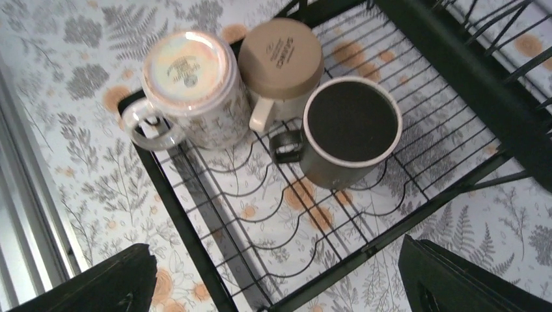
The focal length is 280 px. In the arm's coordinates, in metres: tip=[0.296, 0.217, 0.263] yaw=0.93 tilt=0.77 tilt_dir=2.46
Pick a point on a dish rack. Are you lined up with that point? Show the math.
Dish rack: at (472, 95)
Going straight down, the gripper lands at: (278, 254)
Error right in the picture: about 0.086 m
Error up in the picture: about 0.068 m
Picture right, in the arm's axes = (cos(yaw), sin(yaw)) = (cos(0.93), sin(0.93)) = (0.598, 0.802)
Picture up, in the arm's axes = (-sin(yaw), cos(yaw)) = (-0.802, 0.598)
Move = error right * picture right + error up * picture up = 0.086 * (0.598, 0.802) + 0.068 * (-0.802, 0.598) = (-0.003, 0.110) m
Target = tip + move = (0.296, 0.217) + (-0.003, 0.110) = (0.293, 0.327) m
Length of the move = sqrt((-0.003)^2 + 0.110^2) = 0.110 m
Lined up (within 0.02 m)? 0.110 >= 0.02, so no
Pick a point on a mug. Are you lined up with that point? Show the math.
Mug: at (345, 139)
Going straight down, the gripper lands at: (278, 254)
Error right in the picture: about 0.054 m
Error up in the picture: about 0.089 m
Picture right, in the arm's axes = (cos(yaw), sin(yaw)) = (cos(0.93), sin(0.93)) = (0.598, 0.802)
Picture up, in the arm's axes = (-sin(yaw), cos(yaw)) = (-0.802, 0.598)
Move = error right * picture right + error up * picture up = 0.054 * (0.598, 0.802) + 0.089 * (-0.802, 0.598) = (-0.039, 0.097) m
Target = tip + move = (0.296, 0.217) + (-0.039, 0.097) = (0.257, 0.314) m
Length of the move = sqrt((-0.039)^2 + 0.097^2) = 0.105 m
Lined up (within 0.02 m)? 0.105 >= 0.02, so no
